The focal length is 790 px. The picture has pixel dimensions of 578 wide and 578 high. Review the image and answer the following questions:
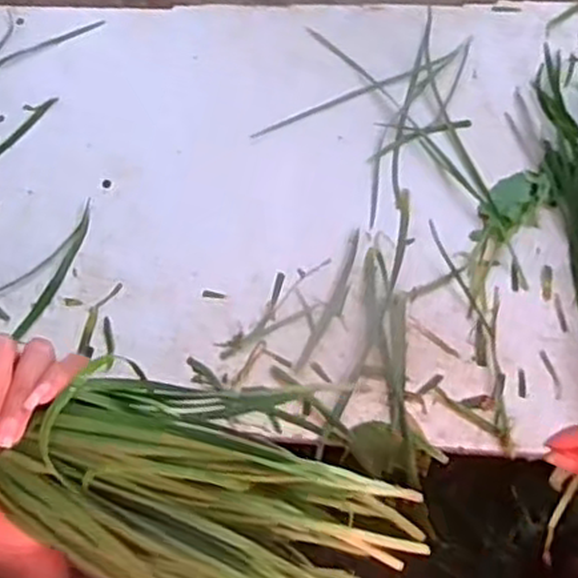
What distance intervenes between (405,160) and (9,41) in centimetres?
36.1

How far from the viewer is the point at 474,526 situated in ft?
2.612

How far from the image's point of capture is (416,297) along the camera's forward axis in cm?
60.8

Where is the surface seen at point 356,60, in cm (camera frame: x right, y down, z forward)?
(5.7, -19.6, 66.8)

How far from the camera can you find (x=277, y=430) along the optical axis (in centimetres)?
58.2

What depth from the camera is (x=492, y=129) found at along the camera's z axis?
0.653m

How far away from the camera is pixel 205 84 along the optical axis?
26.08 inches

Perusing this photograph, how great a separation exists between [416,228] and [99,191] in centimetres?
25.7

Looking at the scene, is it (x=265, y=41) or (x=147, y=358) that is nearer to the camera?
(x=147, y=358)

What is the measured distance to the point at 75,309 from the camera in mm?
604

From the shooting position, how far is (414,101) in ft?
2.160

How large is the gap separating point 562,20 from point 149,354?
1.474 ft

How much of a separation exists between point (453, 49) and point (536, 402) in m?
0.300

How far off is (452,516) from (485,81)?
1.341 ft

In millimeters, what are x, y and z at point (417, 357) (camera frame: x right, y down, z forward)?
(93, 49, 593)

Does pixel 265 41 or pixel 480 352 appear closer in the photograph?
pixel 480 352

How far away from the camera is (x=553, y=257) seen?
61.9cm

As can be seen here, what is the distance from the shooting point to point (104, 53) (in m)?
0.671

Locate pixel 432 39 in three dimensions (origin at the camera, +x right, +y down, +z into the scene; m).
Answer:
(0.121, -0.214, 0.672)

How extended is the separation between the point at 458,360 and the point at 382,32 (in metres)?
0.287
